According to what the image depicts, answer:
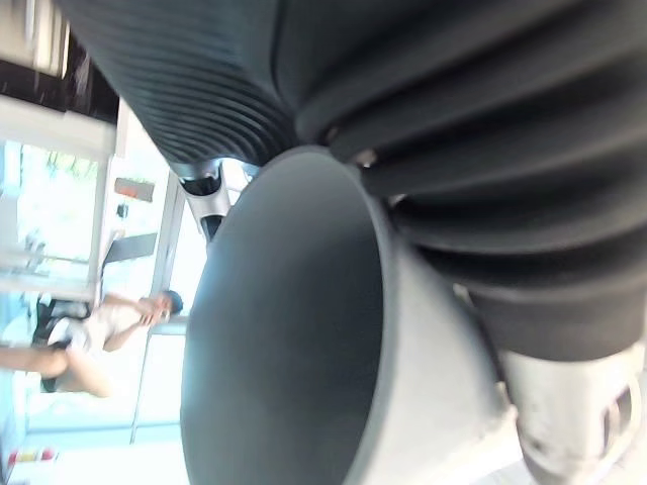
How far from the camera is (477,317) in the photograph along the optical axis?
7.1 centimetres

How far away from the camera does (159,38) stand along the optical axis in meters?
0.083

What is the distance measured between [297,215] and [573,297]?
3.34 inches

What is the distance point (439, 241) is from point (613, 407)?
0.212 ft

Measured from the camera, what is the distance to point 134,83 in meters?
0.098

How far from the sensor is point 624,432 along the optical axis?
0.076 m

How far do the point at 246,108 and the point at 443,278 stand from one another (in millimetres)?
87

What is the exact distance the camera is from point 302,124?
0.069 metres

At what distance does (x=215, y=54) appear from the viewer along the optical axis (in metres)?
0.083

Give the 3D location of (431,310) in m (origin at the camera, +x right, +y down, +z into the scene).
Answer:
(0.021, 0.012, 0.064)

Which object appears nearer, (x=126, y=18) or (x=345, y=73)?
(x=345, y=73)

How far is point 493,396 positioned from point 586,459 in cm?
2.7

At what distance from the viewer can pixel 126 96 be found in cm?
10.8

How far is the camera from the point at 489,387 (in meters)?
0.072

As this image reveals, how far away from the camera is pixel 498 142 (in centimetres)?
4.6

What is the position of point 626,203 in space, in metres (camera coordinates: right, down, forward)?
(0.044, -0.007, 0.046)

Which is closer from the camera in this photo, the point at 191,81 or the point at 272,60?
the point at 272,60

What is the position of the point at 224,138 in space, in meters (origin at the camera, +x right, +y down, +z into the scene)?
(-0.041, -0.043, 0.118)

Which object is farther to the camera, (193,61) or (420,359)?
(193,61)

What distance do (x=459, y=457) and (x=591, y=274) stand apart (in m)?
0.047

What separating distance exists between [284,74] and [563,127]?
2.02 inches
